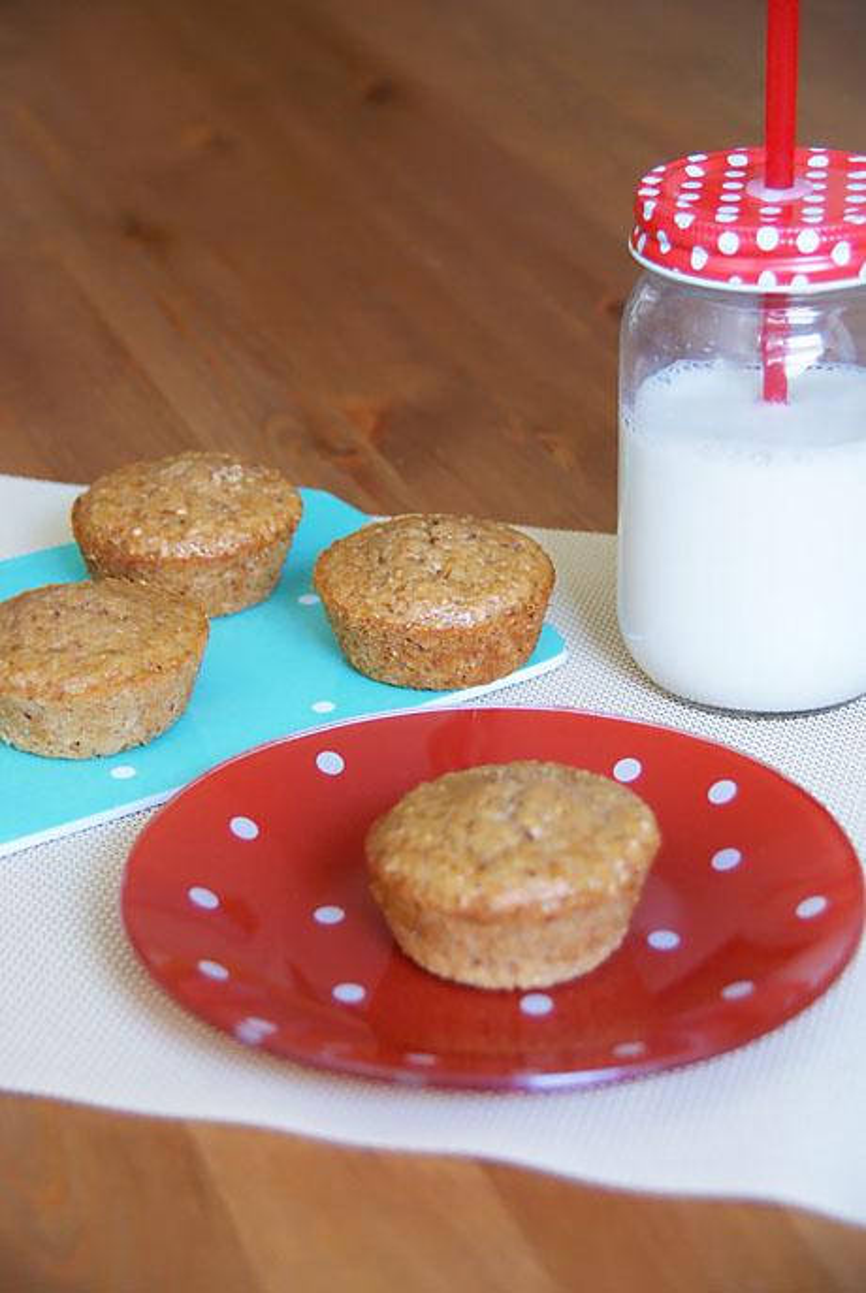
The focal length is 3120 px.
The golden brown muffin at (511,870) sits 76.6 cm from the camera.
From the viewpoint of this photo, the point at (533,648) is 96.1 cm away.
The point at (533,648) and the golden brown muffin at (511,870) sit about 20.3 cm from each other.
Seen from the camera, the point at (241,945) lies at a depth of 80.3 cm.
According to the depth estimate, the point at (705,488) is 89.5 cm from the camera.
